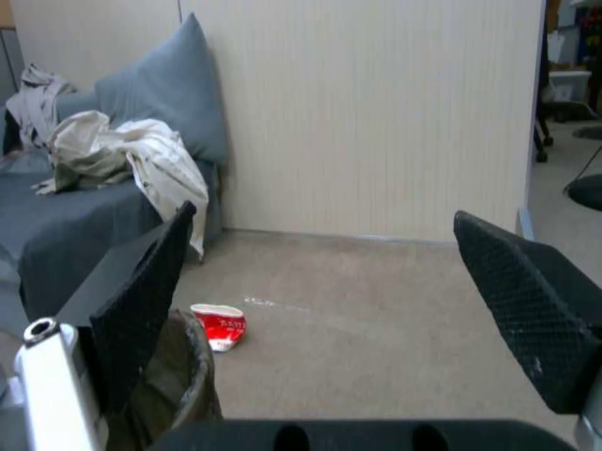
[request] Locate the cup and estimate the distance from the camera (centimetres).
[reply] column 219, row 325, 81.0 centimetres
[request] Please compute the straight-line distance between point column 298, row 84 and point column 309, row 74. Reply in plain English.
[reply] About 5.4 centimetres, straight-line.
